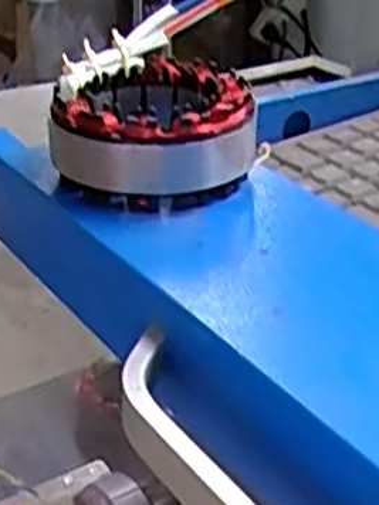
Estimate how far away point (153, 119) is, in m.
0.344
